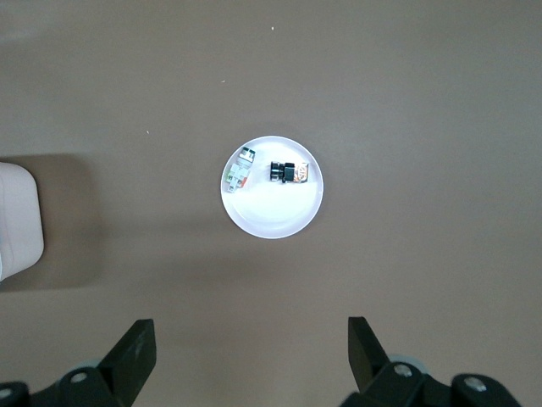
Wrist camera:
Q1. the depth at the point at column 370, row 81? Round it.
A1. 59 cm.

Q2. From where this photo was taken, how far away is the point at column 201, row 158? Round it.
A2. 61 cm.

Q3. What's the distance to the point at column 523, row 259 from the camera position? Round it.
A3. 61 cm.

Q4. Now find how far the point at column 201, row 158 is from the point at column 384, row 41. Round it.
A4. 39 cm.

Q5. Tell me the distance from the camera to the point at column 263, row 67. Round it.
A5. 59 cm.

